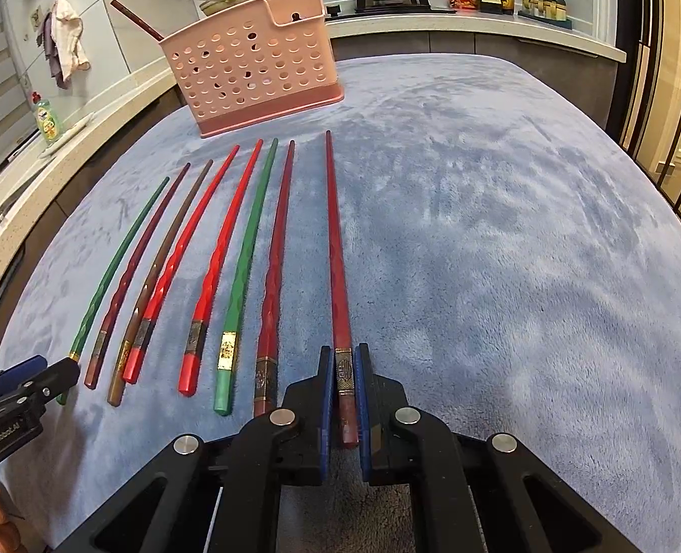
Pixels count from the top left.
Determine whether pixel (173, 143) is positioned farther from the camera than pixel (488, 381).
yes

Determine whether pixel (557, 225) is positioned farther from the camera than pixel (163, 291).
no

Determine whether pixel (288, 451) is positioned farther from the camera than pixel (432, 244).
no

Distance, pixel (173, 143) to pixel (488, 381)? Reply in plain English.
Around 447 mm.

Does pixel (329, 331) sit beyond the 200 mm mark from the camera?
no

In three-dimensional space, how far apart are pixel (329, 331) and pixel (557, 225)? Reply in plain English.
They're about 138 mm apart.

